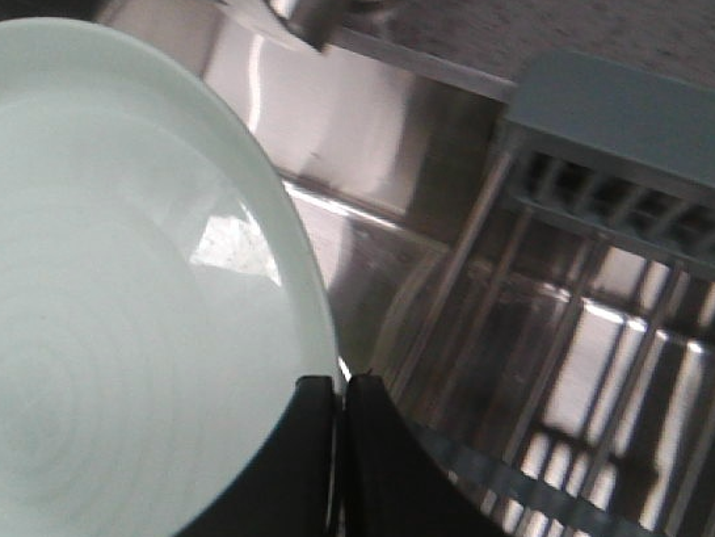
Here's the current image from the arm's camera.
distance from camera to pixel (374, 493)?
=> 80mm
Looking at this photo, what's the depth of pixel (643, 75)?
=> 241mm
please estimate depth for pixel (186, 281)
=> 156mm
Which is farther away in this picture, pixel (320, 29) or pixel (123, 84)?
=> pixel (320, 29)
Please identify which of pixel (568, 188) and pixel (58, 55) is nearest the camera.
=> pixel (58, 55)
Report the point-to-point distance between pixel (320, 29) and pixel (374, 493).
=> 178mm
